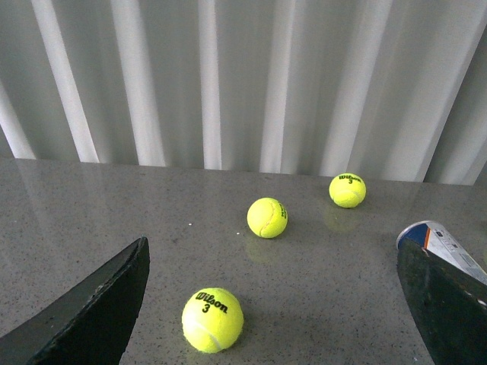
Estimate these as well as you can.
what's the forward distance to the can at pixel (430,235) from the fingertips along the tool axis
About 0.207 m.
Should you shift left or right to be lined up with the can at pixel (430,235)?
Right, judging by the image.
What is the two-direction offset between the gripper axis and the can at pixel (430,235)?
Move 0.217 m right and 0.163 m down.
